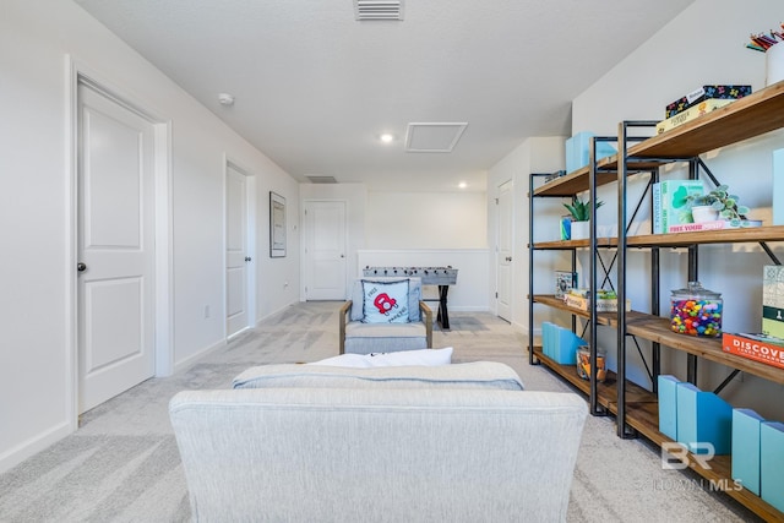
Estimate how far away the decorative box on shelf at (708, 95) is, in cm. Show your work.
Edge pixels: (665, 108), (750, 85)
True size: about 38.3 cm
Size in pixels = sqrt((750 - 665)^2 + (108 - 85)^2) = 88 px
Focal length: about 340 px
Distance from the camera = focal length * true size / size in pixels = 340 * 38.3 / 88 = 148.0 cm
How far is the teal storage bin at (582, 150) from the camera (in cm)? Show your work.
Edge pixels: (565, 169), (616, 148)
True size: about 38.6 cm
Size in pixels = sqrt((616 - 565)^2 + (169 - 148)^2) = 55 px
Distance from the camera = focal length * true size / size in pixels = 340 * 38.6 / 55 = 238.6 cm
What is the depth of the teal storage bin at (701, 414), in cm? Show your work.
Edge pixels: (678, 384), (729, 454)
True size: about 36.8 cm
Size in pixels = sqrt((729 - 678)^2 + (454 - 384)^2) = 87 px
Distance from the camera = focal length * true size / size in pixels = 340 * 36.8 / 87 = 143.8 cm
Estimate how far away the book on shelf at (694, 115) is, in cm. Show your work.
Edge pixels: (656, 133), (734, 98)
True size: about 36.6 cm
Size in pixels = sqrt((734 - 656)^2 + (133 - 98)^2) = 85 px
Distance from the camera = focal length * true size / size in pixels = 340 * 36.6 / 85 = 146.4 cm
